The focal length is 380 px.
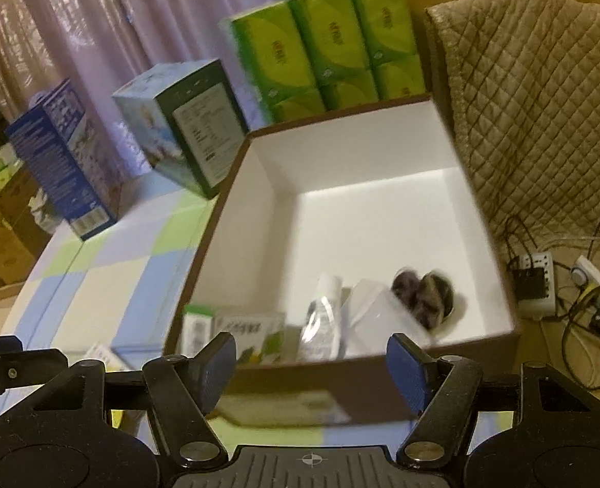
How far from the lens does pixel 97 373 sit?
0.260 feet

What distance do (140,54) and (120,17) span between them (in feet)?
0.622

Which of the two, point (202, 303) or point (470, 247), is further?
point (470, 247)

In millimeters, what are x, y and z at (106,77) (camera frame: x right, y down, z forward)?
(-856, -736, 1432)

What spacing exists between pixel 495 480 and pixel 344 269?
387 millimetres

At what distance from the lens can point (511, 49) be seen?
1.679 ft

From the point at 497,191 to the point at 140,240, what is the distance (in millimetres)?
663

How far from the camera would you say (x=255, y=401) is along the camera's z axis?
0.273 metres

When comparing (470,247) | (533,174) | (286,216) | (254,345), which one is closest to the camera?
(254,345)

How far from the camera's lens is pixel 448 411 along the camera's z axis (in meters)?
0.069

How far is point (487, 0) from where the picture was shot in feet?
1.571

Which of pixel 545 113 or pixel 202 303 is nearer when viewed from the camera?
pixel 202 303

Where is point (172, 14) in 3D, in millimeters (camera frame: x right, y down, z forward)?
(-513, -909, 1270)

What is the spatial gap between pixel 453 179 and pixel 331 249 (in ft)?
0.544

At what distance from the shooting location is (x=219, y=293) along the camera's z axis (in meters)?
0.360

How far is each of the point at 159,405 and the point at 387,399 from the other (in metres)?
0.217

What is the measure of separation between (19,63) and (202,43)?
3.207 feet

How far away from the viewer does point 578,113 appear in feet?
1.819

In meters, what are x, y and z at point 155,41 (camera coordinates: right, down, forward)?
(-0.587, -0.817, 1.322)

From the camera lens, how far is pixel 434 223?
437 millimetres

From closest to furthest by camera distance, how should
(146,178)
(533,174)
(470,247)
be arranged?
(470,247) → (533,174) → (146,178)

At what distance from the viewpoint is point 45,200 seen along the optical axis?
115.2 cm

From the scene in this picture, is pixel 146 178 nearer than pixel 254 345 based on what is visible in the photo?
No
